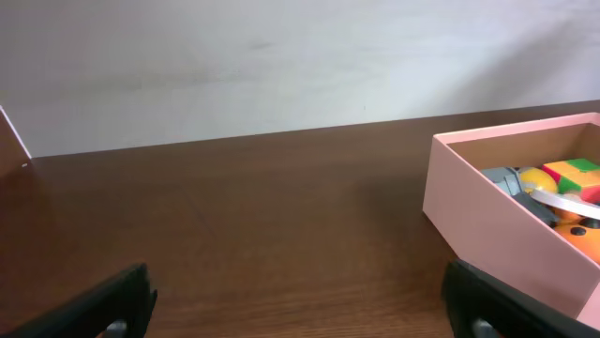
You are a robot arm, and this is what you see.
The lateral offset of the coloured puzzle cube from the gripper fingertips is 29.4 centimeters to the right.
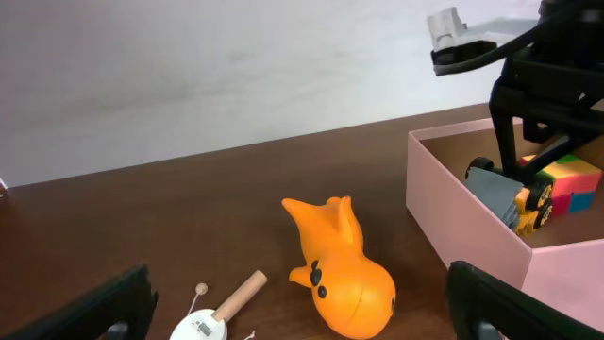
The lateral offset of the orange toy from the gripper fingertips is 3.4 centimeters to the right.
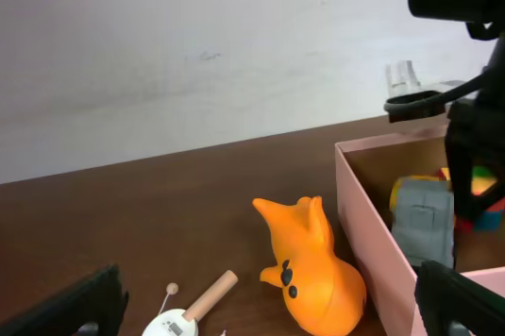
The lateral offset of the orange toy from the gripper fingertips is 3.5 centimeters to the right.
